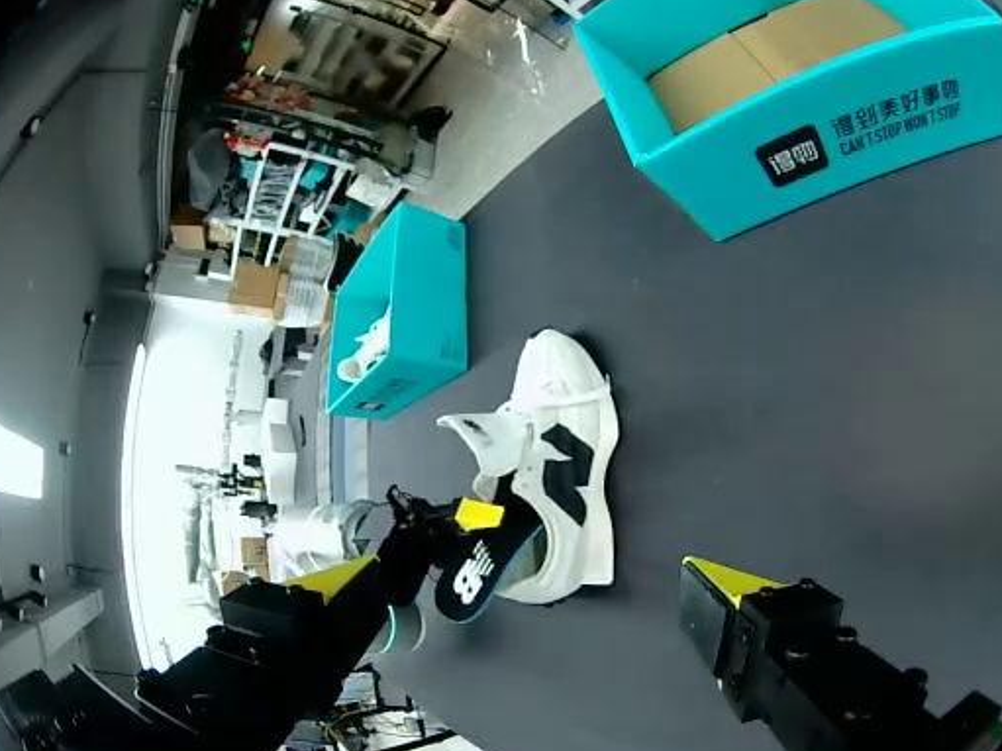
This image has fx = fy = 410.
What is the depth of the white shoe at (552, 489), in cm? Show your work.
Actual span ≈ 22.4 cm
Endpoints: (516, 382), (585, 584)
Apparent span = √((585 - 516)² + (584 - 382)²) = 213 px
Distance = focal length · actual span / apparent span = 410 · 22.4 / 213 = 43.1 cm
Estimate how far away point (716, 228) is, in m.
0.32
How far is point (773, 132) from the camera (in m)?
0.20
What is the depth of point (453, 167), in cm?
257.3
